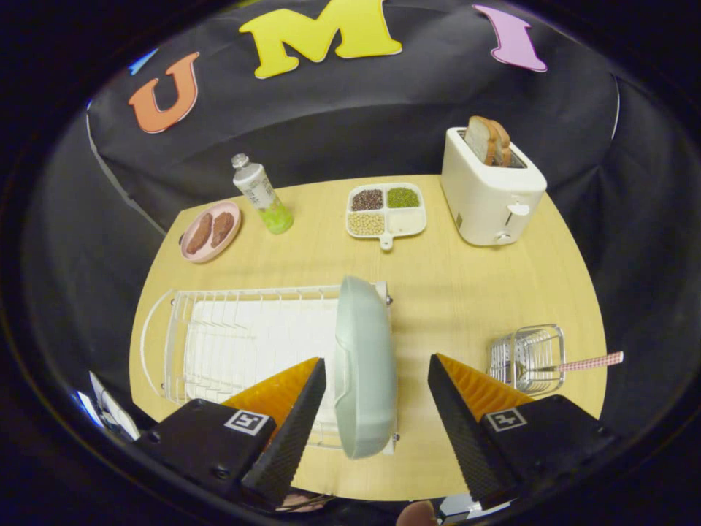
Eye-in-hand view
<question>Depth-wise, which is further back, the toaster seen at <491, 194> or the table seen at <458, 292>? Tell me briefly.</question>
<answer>The table.</answer>
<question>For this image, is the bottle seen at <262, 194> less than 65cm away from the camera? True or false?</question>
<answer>True.</answer>
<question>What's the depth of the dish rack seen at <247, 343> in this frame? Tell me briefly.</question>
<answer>Close to 36.4cm.</answer>
